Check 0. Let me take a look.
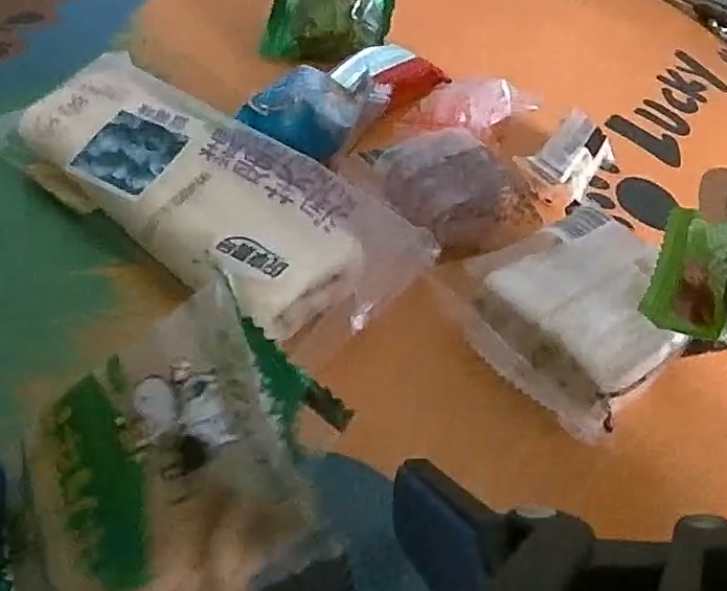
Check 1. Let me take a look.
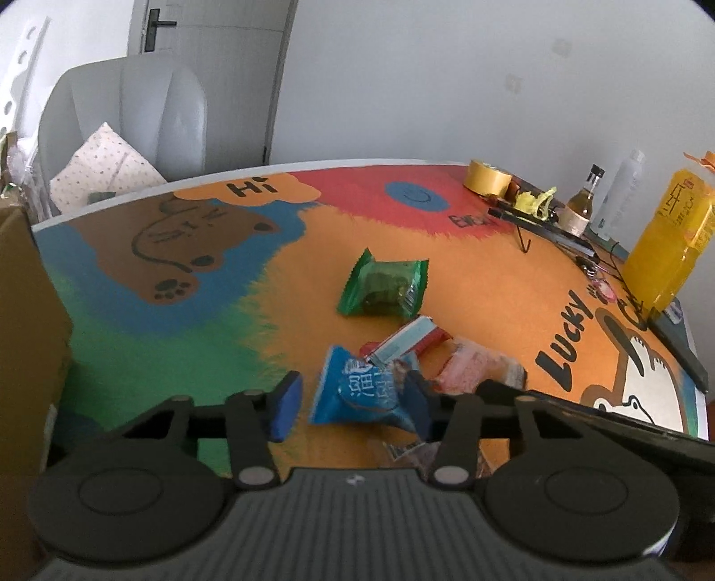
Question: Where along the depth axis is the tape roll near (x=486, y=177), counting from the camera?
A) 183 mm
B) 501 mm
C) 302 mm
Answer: B

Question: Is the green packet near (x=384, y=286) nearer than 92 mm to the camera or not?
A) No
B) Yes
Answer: A

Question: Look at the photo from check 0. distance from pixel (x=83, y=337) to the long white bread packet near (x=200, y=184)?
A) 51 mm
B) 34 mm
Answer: A

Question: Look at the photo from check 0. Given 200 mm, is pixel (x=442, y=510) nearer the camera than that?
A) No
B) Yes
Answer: B

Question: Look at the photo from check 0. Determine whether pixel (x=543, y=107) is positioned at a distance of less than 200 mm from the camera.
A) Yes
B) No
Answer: B

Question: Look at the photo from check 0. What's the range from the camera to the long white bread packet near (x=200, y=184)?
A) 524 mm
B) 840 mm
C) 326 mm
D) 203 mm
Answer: D

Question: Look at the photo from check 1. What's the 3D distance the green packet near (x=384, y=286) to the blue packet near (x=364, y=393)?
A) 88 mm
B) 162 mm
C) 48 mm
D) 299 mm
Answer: A

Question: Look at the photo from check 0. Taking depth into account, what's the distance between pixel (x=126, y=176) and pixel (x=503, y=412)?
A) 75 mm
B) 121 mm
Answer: B

